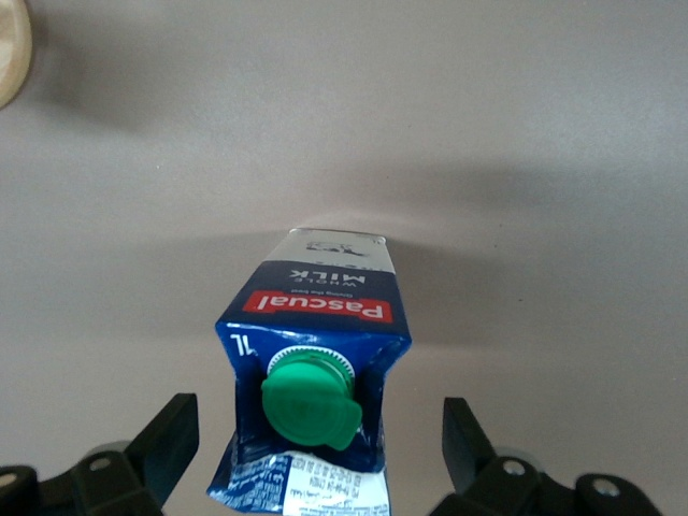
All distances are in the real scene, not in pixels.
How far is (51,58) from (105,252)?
5.79 inches

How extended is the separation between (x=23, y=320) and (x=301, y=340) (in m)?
0.34

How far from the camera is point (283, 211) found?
1.077ft

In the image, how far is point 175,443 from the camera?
0.13 m

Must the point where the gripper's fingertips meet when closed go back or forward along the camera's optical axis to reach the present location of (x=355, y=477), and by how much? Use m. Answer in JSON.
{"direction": "back", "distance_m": 0.019}

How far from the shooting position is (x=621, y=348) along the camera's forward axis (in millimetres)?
351

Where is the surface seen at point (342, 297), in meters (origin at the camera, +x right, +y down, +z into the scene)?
(-0.002, 0.015, 0.177)

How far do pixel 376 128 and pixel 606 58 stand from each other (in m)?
0.17

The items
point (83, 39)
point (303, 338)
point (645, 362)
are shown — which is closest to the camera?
point (303, 338)

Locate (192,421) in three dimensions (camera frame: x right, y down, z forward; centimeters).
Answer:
(-5.5, 5.7, 14.7)

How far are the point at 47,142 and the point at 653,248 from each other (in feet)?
1.58

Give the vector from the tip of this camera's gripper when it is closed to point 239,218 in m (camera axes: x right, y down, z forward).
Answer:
(-0.076, -0.097, 0.166)

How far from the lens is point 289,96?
0.31 metres

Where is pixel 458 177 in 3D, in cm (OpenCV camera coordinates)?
(8.5, -6.5, 31.9)

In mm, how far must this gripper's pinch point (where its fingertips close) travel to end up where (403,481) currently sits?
275

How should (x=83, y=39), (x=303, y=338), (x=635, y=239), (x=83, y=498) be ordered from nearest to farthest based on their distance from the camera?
1. (x=83, y=498)
2. (x=303, y=338)
3. (x=83, y=39)
4. (x=635, y=239)

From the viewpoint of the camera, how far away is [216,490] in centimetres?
14.6

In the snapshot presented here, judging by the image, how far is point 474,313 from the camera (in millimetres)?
346

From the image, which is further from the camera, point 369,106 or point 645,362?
point 645,362

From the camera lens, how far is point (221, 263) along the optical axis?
0.34 metres

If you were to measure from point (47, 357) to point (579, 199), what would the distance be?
467 mm

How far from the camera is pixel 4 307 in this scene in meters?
0.35

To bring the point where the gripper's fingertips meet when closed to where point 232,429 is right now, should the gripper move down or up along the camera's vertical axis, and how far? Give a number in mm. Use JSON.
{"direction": "down", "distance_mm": 91}

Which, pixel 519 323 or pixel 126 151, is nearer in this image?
pixel 126 151

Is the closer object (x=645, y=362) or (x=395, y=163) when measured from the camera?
(x=395, y=163)

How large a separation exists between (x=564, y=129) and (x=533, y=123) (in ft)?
0.08

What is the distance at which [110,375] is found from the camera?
369 mm
